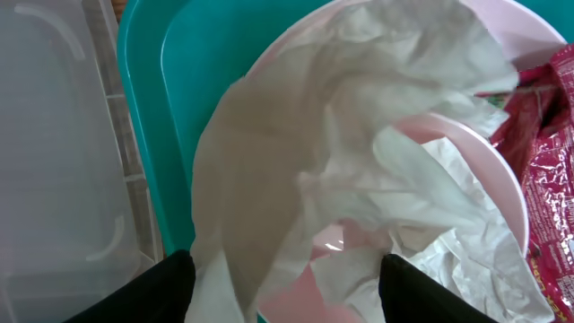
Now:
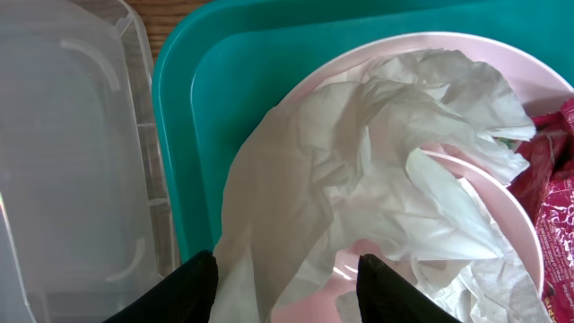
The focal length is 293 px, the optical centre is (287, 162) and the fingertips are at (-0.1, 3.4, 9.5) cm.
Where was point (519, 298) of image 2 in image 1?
[503, 257]
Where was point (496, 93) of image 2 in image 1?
[471, 38]
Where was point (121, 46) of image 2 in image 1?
[83, 12]
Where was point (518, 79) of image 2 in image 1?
[506, 31]
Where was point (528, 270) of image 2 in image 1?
[514, 230]
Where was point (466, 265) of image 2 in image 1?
[448, 229]
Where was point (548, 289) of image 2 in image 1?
[534, 250]
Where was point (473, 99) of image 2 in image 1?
[446, 48]
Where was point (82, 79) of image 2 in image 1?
[44, 48]
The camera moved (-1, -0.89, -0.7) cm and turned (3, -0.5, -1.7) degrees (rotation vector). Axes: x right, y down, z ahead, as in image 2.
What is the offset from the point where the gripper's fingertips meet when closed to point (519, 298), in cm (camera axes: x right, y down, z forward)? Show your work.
In image 1: (503, 257)
Lens distortion: small
Corrected for the turn = (503, 257) rotated by (-3, 0.5, 1.7) degrees = (508, 282)
Disparity in y = 282 − 298 = -16 px
Pixels from centre = 282 − 162 = 120 px
Depth = (focal length × move down − pixels from centre × move ahead) ÷ disparity = (293 × (-0.89) − 120 × (-0.7)) ÷ (-16) = (-260.77 − (-84)) ÷ (-16) = -176.77 ÷ (-16) = 11.0 cm
Right of the camera = (x − centre x) × depth ÷ focal length = (519 − 287) × 11.0 ÷ 293 = 8.7 cm
Down from the camera = (y − centre y) × depth ÷ focal length = (298 − 162) × 11.0 ÷ 293 = 5.1 cm
From the fingertips = (right, down, depth) − fingertips = (8.7, 5.1, 11.0) − (-0.1, 3.4, 9.5) = (8.8, 1.7, 1.5) cm
Would closing now pinch that exact spot? no
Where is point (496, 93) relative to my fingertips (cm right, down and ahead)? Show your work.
In image 1: (471, 38)
Lens distortion: small
Corrected for the turn = (471, 38) rotated by (-3, 0.5, 1.7) degrees = (474, 61)
Disparity in y = 61 − 93 = -32 px
Pixels from centre = 61 − 162 = -101 px
Depth = (focal length × move down − pixels from centre × move ahead) ÷ disparity = (293 × (-0.89) − (-101) × (-0.7)) ÷ (-32) = (-260.77 − 70.7) ÷ (-32) = -331.47 ÷ (-32) = 10.4 cm
Right of the camera = (x − centre x) × depth ÷ focal length = (496 − 287) × 10.4 ÷ 293 = 7.4 cm
Down from the camera = (y − centre y) × depth ÷ focal length = (93 − 162) × 10.4 ÷ 293 = -2.4 cm
From the fingertips = (right, down, depth) − fingertips = (7.4, -2.4, 10.4) − (-0.1, 3.4, 9.5) = (7.5, -5.8, 0.9) cm
Would closing now pinch that exact spot? no
